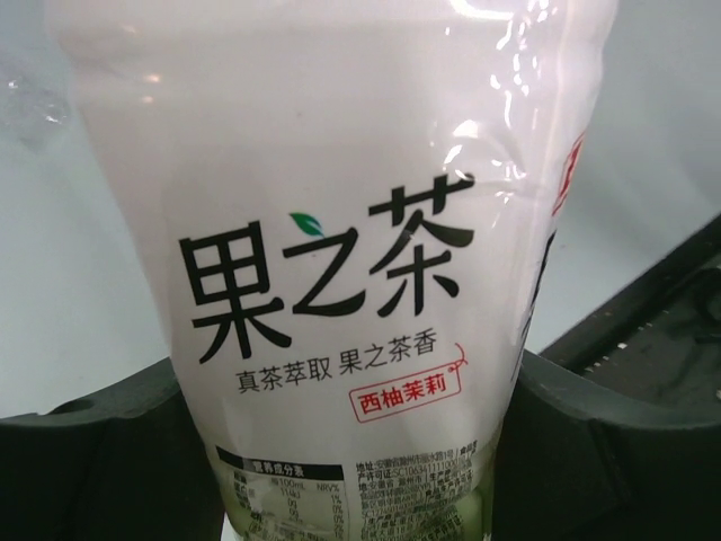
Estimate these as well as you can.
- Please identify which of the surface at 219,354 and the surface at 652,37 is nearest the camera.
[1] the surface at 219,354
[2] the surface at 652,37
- [1]
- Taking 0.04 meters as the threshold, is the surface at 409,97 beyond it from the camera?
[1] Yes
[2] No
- [1]
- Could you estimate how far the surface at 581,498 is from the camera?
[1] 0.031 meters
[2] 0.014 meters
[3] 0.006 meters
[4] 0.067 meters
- [4]
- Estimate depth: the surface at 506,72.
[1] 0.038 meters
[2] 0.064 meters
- [2]
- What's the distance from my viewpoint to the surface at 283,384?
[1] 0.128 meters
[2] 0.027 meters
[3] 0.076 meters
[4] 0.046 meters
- [3]
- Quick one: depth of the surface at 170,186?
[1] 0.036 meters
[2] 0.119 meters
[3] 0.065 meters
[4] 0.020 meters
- [3]
